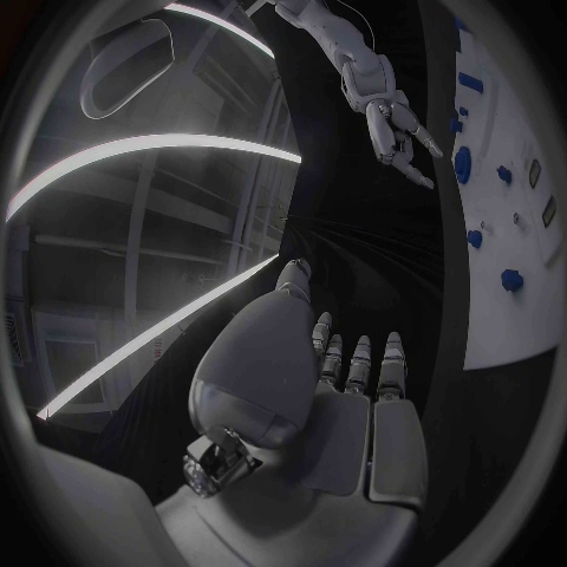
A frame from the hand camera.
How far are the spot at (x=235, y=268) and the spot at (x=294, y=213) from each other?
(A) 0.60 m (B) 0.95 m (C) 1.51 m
C
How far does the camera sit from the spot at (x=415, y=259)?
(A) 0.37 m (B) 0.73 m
B
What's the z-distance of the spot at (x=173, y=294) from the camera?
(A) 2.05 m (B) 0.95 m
A
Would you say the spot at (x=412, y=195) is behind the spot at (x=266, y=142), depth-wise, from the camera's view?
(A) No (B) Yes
A
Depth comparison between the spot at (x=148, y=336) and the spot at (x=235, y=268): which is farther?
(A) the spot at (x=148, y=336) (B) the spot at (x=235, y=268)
B
